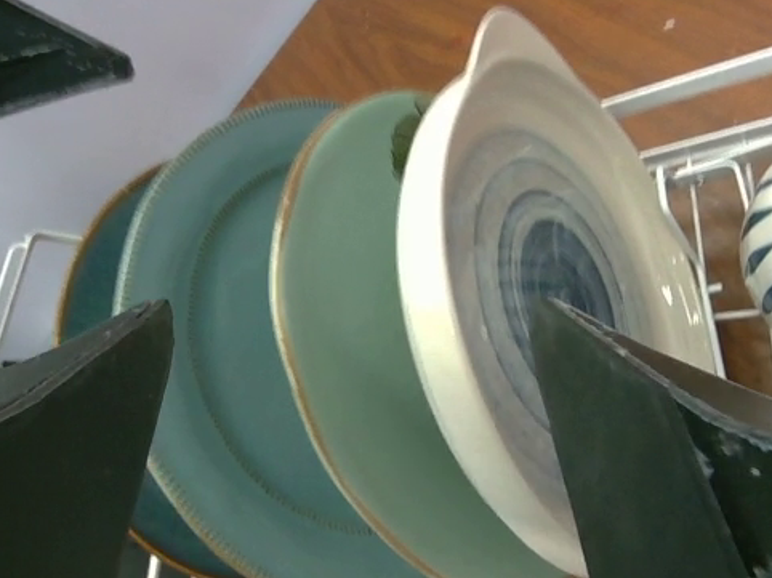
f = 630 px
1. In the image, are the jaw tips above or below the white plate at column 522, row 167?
In the image, the jaw tips are below the white plate at column 522, row 167.
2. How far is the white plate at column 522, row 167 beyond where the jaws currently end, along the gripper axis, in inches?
Along the gripper's pointing direction, the white plate at column 522, row 167 lies ahead of the fingertips by 3.3 inches.
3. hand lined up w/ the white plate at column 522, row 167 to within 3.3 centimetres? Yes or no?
No.
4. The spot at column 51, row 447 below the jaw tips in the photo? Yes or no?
Yes.
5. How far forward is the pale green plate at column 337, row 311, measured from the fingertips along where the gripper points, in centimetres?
For the fingertips to be even with the pale green plate at column 337, row 311, the arm must advance 2.9 centimetres.
